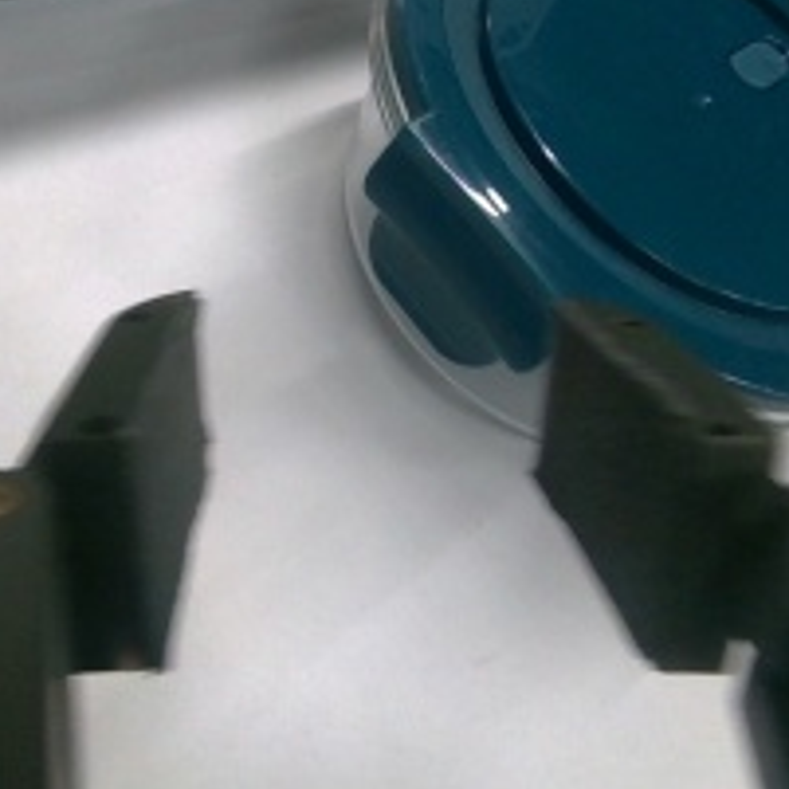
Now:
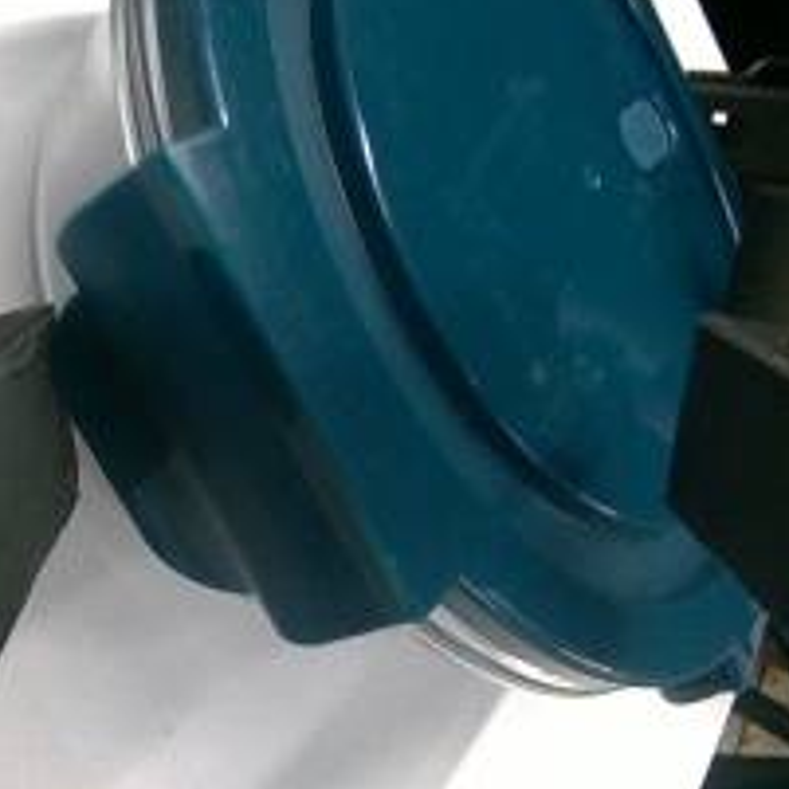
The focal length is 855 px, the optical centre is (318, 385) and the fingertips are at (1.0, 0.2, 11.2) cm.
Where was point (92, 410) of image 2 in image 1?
[406, 286]
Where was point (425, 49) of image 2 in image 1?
[560, 49]
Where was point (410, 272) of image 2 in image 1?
[561, 171]
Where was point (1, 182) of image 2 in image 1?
[323, 206]
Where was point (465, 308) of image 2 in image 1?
[603, 181]
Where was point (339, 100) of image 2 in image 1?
[500, 87]
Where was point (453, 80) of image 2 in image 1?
[583, 63]
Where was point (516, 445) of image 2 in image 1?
[652, 256]
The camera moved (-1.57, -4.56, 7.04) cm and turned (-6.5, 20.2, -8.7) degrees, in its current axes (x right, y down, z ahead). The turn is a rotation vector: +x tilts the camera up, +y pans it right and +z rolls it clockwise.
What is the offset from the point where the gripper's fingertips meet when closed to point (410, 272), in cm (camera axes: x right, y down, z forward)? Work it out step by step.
Same point in image 1: (561, 171)
Lens distortion: small
With the camera's turn undone = (561, 171) rotated by (6.5, -20.2, 8.7) degrees = (293, 92)
Disparity in y = 92 - 272 = -180 px
Pixels from centre = 92 - 385 = -293 px
Depth = (focal length · move down - pixels from centre · move ahead) / disparity = (855 · (-4.56) - (-293) · 7.04) / (-180) = (-3898.8 - (-2062.72)) / (-180) = -1836.08 / (-180) = 10.2 cm
Right of the camera = (x - centre x) · depth / focal length = (410 - 318) · 10.2 / 855 = 1.1 cm
Down from the camera = (y - centre y) · depth / focal length = (272 - 385) · 10.2 / 855 = -1.3 cm
From the fingertips = (right, down, depth) - fingertips = (1.1, -1.3, 10.2) - (1.0, 0.2, 11.2) = (0.1, -1.5, -1.0) cm
If I closed now, would that point be between the fingertips? maybe
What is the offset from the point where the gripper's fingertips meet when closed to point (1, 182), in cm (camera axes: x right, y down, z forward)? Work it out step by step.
Same point in image 1: (323, 206)
Lens distortion: small
With the camera's turn undone = (323, 206) rotated by (6.5, -20.2, 8.7) degrees = (44, 66)
Disparity in y = 66 - 182 = -116 px
Pixels from centre = 66 - 385 = -319 px
Depth = (focal length · move down - pixels from centre · move ahead) / disparity = (855 · (-4.56) - (-319) · 7.04) / (-116) = (-3898.8 - (-2245.76)) / (-116) = -1653.04 / (-116) = 14.3 cm
Right of the camera = (x - centre x) · depth / focal length = (1 - 318) · 14.3 / 855 = -5.3 cm
Down from the camera = (y - centre y) · depth / focal length = (182 - 385) · 14.3 / 855 = -3.4 cm
From the fingertips = (right, down, depth) - fingertips = (-5.3, -3.4, 14.3) - (1.0, 0.2, 11.2) = (-6.3, -3.6, 3.1) cm
If I closed now, would that point be between the fingertips? no
